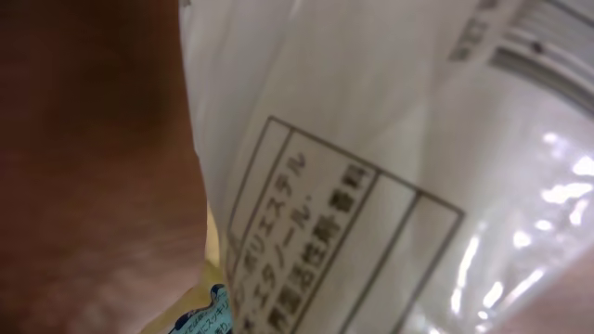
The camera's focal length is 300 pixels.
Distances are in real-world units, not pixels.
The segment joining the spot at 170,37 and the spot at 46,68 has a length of 9.7 cm.
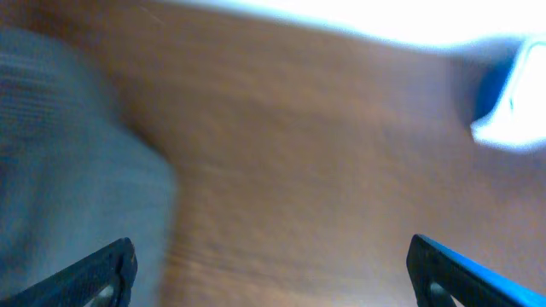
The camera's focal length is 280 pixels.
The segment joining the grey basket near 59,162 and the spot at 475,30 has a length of 65.1 cm.
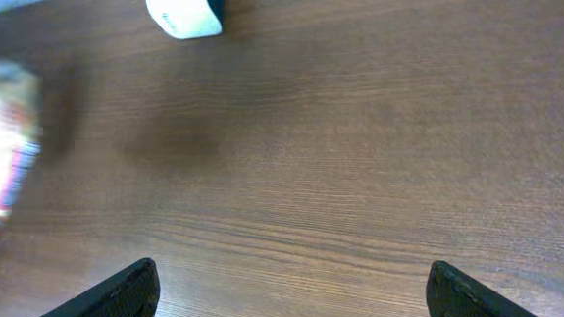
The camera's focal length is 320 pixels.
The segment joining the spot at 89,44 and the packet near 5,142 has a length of 28.8 cm.
